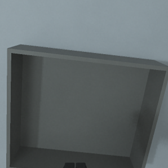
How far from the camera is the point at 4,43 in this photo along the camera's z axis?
271 mm

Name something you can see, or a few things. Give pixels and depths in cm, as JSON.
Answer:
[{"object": "bin", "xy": [82, 111], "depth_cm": 29.8}]

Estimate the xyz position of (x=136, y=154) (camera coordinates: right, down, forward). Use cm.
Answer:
(7.6, 10.3, 29.1)

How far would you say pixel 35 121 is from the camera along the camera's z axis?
300 millimetres

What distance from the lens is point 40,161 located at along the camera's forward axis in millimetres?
282

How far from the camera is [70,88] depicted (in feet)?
0.944

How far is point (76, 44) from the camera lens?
0.900 ft

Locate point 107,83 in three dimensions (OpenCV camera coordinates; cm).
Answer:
(3.3, 0.0, 28.7)

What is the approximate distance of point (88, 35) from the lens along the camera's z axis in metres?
0.272

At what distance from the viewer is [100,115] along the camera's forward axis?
11.82 inches

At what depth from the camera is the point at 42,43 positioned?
273 millimetres
